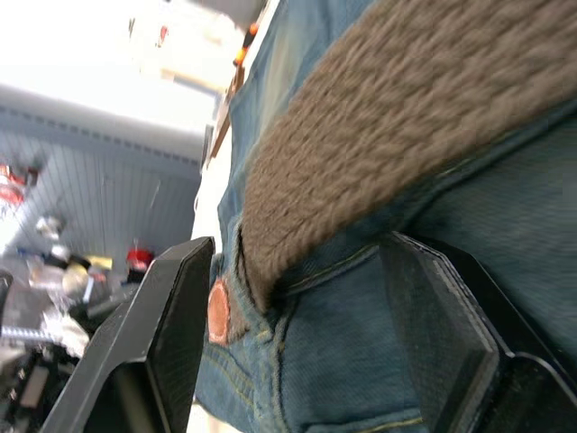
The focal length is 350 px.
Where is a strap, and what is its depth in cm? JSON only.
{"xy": [424, 83], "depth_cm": 6.3}
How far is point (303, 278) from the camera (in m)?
0.098
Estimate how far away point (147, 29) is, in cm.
66.8
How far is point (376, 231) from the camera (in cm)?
9.0
